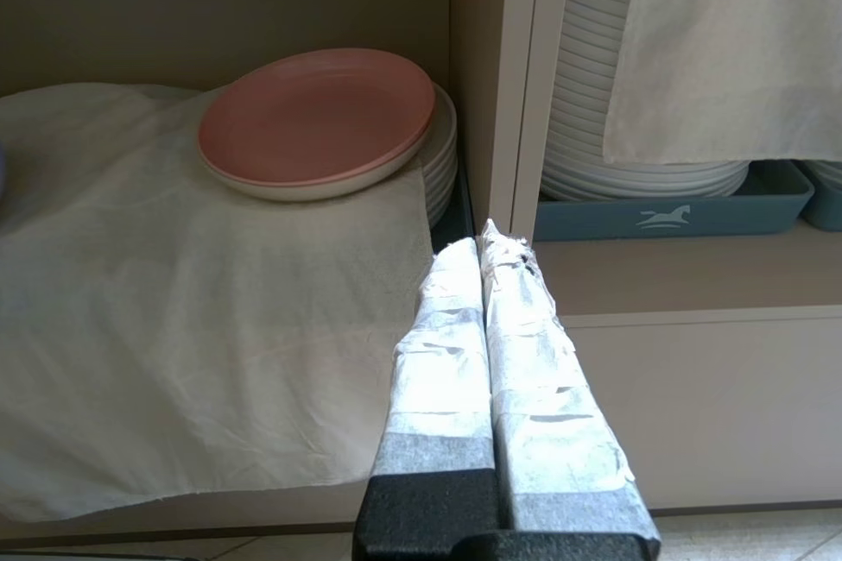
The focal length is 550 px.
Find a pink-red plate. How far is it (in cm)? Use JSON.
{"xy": [314, 126], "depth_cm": 45.4}
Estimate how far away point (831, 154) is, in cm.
43.0
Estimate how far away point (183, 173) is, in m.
0.419
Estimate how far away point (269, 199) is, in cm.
39.0
